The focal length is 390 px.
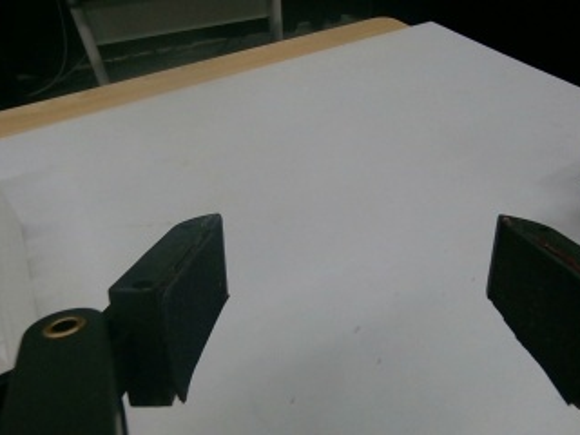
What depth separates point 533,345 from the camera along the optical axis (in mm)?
80

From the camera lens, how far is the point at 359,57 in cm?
47.4

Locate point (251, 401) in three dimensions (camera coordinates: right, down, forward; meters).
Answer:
(-0.020, 0.094, 0.201)

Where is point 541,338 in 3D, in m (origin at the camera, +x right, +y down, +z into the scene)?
(0.052, 0.025, 0.078)

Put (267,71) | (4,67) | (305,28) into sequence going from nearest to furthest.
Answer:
(267,71)
(4,67)
(305,28)

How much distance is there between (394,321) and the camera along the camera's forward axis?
9.01 inches

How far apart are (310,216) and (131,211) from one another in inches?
5.22

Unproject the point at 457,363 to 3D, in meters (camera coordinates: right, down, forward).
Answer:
(0.093, 0.081, 0.210)

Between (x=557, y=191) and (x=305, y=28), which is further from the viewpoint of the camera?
(x=305, y=28)

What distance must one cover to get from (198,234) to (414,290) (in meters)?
0.19

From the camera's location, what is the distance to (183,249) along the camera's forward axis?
0.274ft

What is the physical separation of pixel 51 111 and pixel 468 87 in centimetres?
44.4

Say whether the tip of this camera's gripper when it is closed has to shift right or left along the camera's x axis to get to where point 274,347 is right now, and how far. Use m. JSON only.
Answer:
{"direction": "left", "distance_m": 0.027}

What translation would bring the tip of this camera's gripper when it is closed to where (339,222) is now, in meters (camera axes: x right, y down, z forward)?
(0.018, -0.003, 0.174)

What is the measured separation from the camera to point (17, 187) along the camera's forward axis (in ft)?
1.05

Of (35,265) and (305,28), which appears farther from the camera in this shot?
(305,28)

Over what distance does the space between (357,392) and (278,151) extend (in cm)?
21.1

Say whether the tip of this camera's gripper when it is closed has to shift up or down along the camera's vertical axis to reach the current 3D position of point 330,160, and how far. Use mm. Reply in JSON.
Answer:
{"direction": "up", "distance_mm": 55}

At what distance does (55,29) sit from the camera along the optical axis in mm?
1412

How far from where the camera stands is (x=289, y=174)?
323 mm

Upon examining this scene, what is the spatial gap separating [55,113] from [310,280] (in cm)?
33.8

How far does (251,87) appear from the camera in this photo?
42.2cm

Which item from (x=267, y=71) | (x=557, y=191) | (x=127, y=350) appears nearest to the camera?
(x=127, y=350)

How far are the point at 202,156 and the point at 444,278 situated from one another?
21.8 cm

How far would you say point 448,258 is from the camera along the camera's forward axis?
259 mm

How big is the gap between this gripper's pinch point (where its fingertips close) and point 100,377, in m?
0.07
